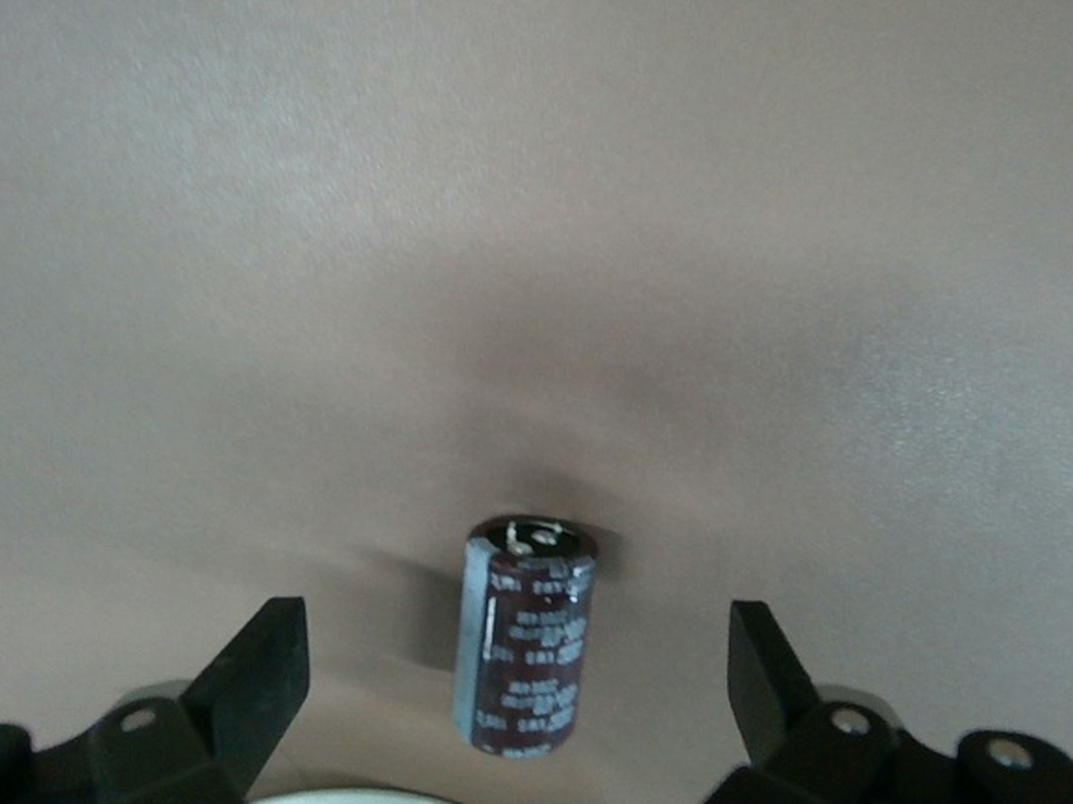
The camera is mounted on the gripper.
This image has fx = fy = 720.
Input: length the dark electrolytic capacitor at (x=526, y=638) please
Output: About 54 mm.
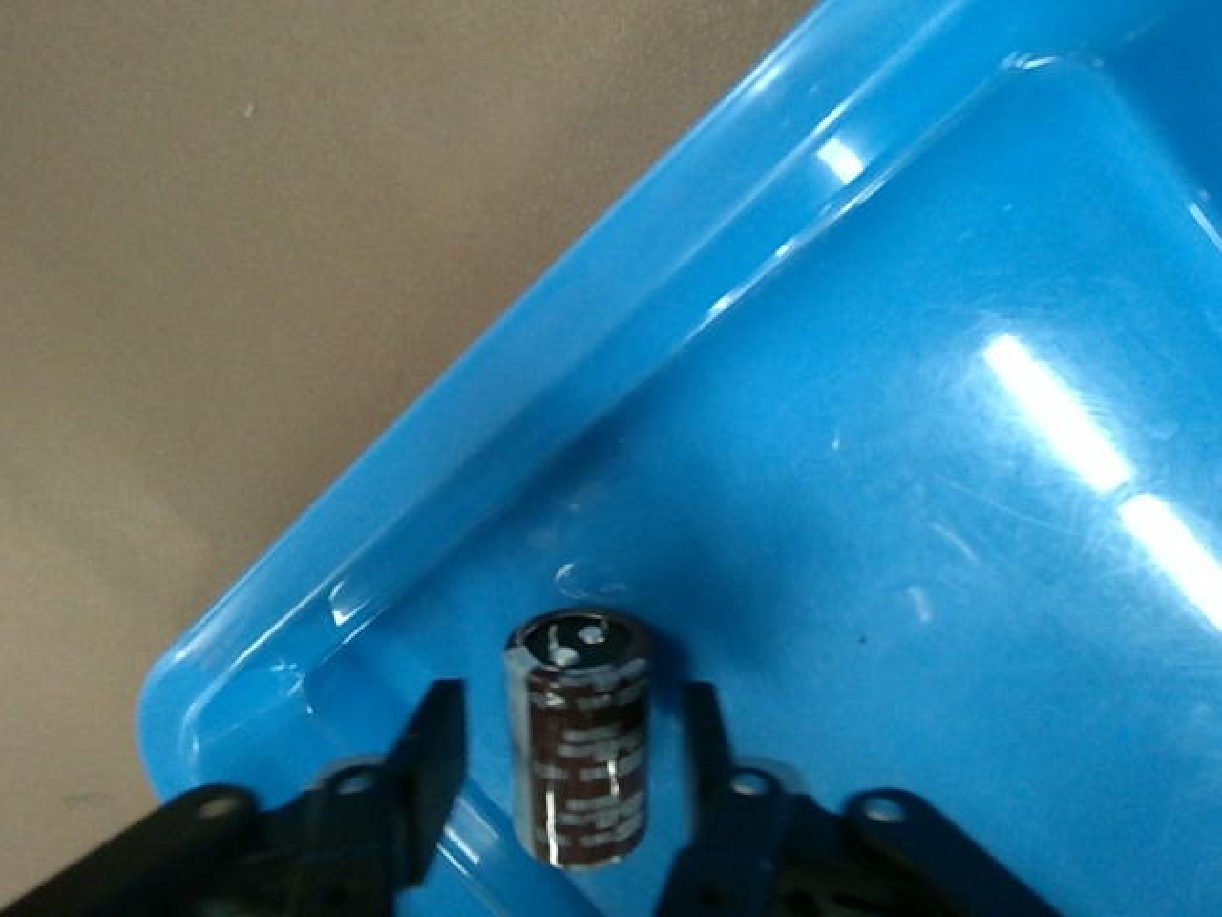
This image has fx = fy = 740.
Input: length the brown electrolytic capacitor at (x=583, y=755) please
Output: About 54 mm.
